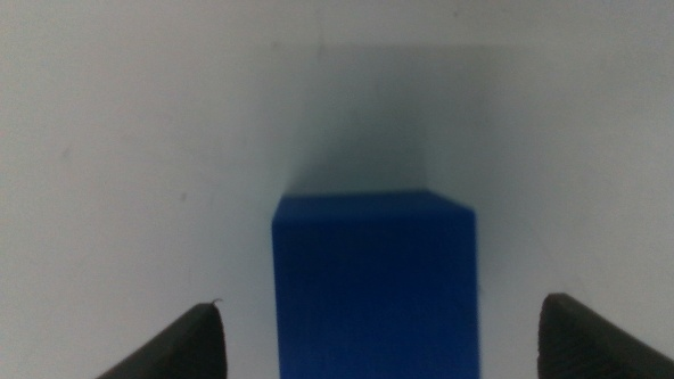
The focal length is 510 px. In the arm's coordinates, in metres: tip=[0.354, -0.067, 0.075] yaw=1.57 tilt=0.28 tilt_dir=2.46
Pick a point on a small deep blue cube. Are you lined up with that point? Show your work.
Small deep blue cube: at (376, 249)
Spot straight below the gripper: (368, 315)
Offset right in the picture ≈ 0.002 m
Offset up in the picture ≈ 0.017 m
Picture right, in the arm's axes = (cos(yaw), sin(yaw)) = (cos(1.57), sin(1.57)) = (0.001, 1.000)
Picture up, in the arm's axes = (-sin(yaw), cos(yaw)) = (-1.000, 0.001)
Move = offset right × picture right + offset up × picture up = 0.002 × (0.001, 1.000) + 0.017 × (-1.000, 0.001) = (-0.017, 0.002) m
Target = tip + move = (0.354, -0.067) + (-0.017, 0.002) = (0.337, -0.065) m
Distance to move = √((-0.017)² + 0.002²) = 0.017 m
Lined up (within 0.02 m)? 0.017 < 0.02, so yes
